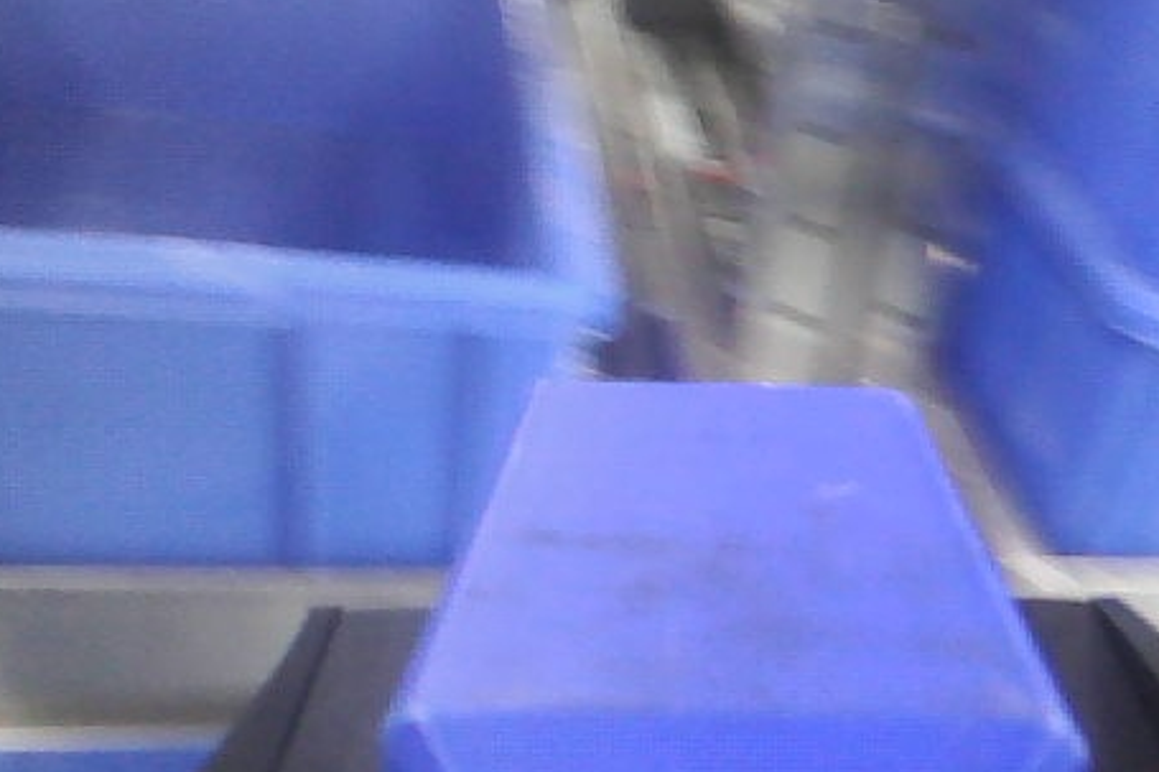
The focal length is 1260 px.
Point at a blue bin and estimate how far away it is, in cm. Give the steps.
Location: (734, 737)
Endpoints: (401, 691), (1055, 691)
Size in the image = 1055 - 401 = 654 px
Actual size: about 4.0 cm
Distance from the camera = focal length * actual size / size in the image = 1260 * 4.0 / 654 = 7.7 cm
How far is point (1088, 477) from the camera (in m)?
0.603
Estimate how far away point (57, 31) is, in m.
0.815
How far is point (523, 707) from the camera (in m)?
0.075
